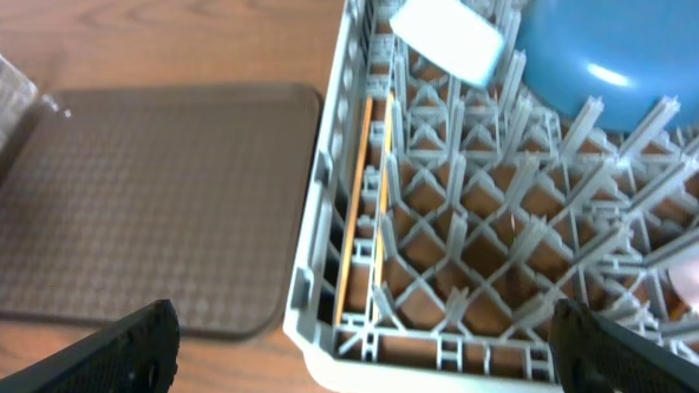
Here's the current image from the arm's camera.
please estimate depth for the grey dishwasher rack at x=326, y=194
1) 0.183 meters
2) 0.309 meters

2

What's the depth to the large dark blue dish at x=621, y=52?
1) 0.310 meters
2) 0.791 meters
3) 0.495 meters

1

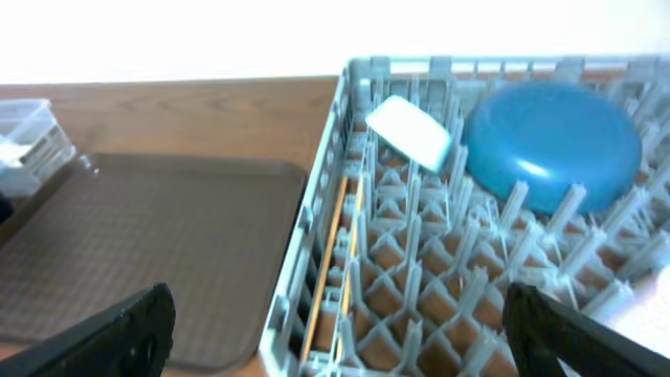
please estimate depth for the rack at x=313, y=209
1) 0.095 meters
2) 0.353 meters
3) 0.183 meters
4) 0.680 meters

2

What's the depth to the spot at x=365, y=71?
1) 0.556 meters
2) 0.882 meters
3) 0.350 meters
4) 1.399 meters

1

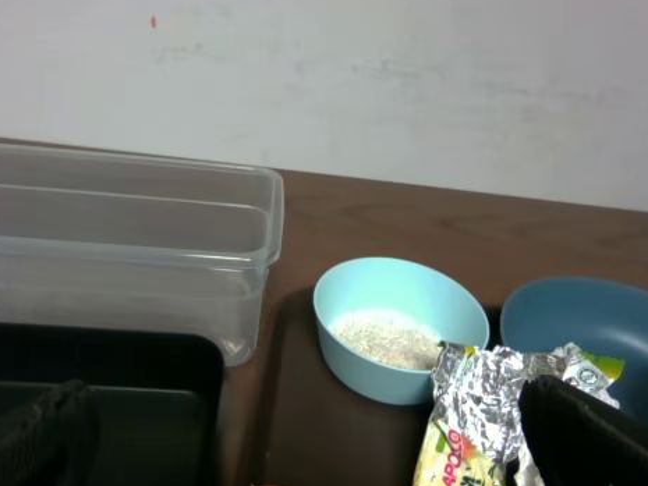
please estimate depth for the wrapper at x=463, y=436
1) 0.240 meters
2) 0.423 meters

1

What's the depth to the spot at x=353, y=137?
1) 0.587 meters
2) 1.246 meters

1

